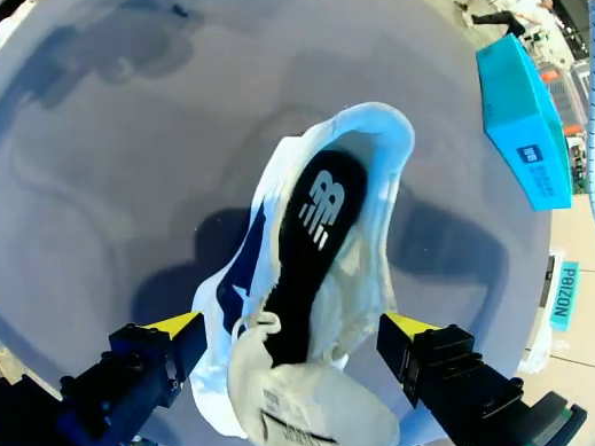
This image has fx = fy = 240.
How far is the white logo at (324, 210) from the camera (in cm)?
18.2
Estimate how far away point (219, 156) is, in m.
0.20
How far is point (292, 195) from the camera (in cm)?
18.7
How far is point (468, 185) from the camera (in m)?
0.31
